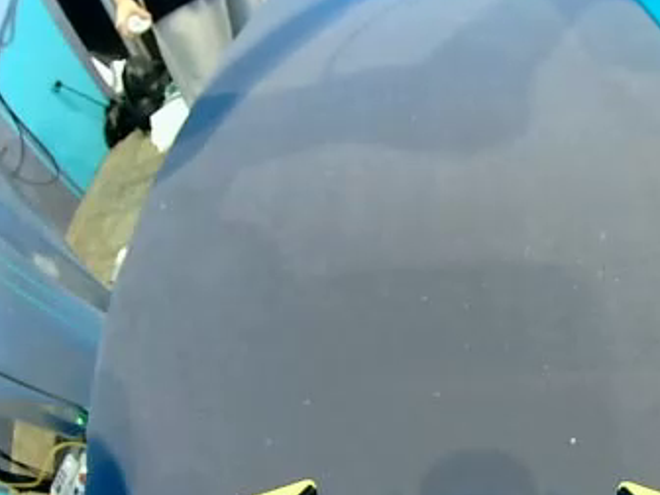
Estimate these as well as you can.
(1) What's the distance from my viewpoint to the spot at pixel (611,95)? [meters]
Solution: Looks like 0.329 meters.
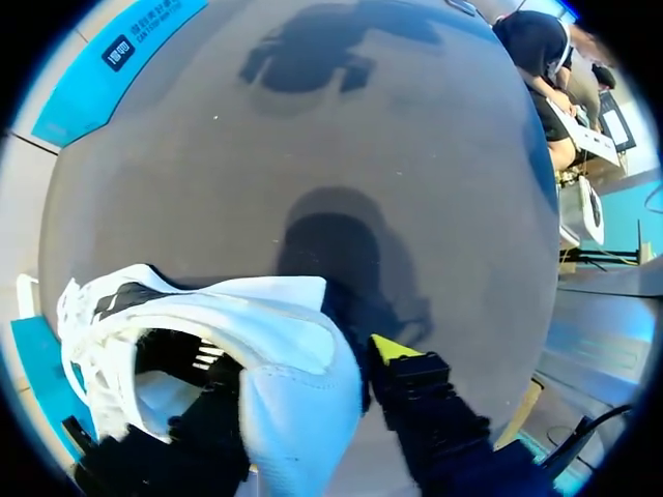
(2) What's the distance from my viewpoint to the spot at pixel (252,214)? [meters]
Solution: Looks like 0.149 meters.
